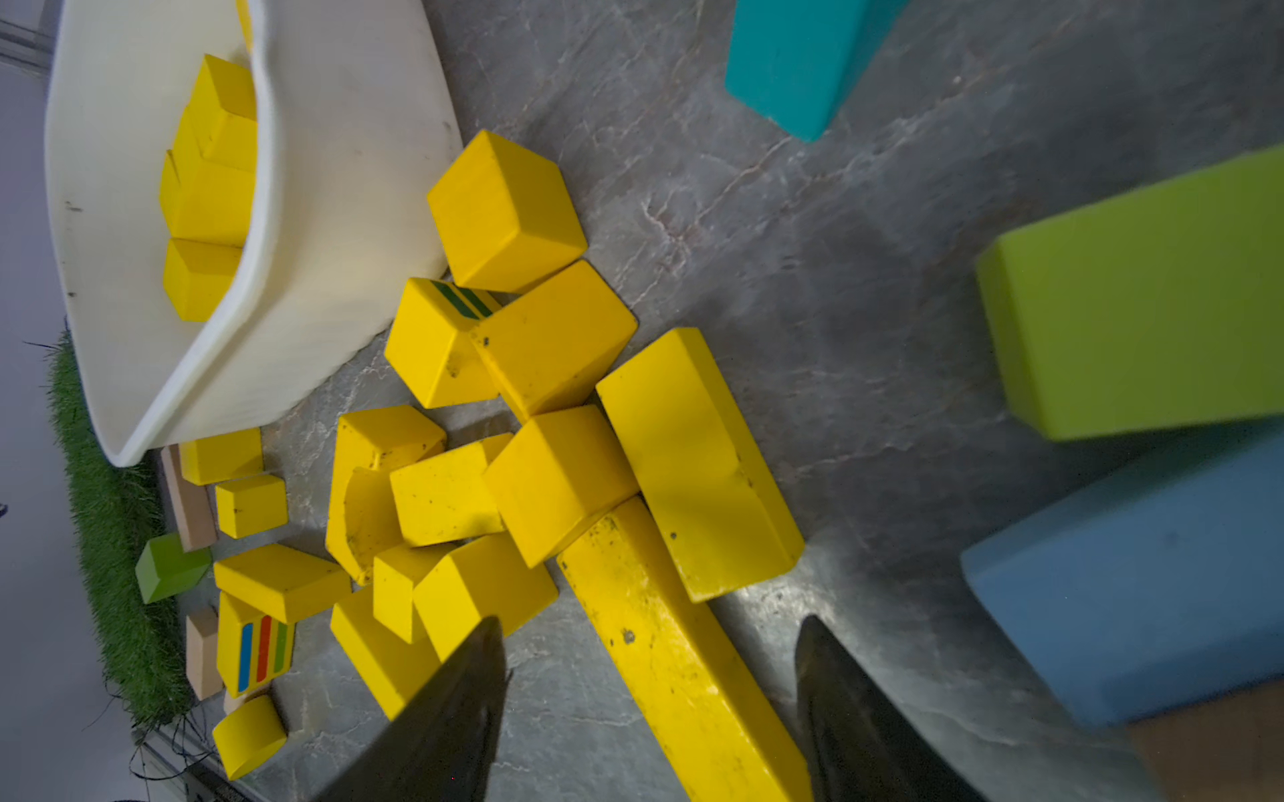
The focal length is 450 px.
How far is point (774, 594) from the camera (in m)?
0.122
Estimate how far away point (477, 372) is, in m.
0.152
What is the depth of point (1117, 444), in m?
0.085
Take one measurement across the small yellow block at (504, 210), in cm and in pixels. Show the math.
Physical span ≈ 4.0 cm
Endpoints: (439, 235), (566, 188)
Apparent span = √((566 − 439)² + (235 − 188)²) = 135 px
